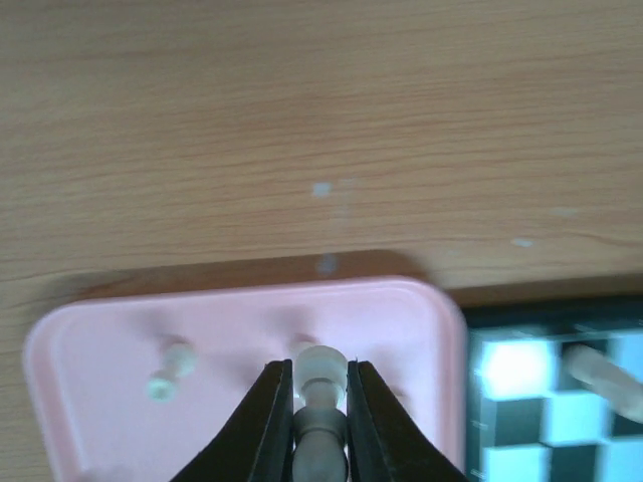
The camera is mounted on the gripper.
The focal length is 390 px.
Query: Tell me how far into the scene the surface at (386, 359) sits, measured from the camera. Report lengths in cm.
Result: It's 21.3 centimetres away.
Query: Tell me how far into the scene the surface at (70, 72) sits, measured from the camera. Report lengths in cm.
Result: It's 17.7 centimetres away.
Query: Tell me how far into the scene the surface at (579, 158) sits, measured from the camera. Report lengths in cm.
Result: It's 19.2 centimetres away.
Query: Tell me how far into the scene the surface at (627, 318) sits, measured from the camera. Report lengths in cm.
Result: It's 19.5 centimetres away.
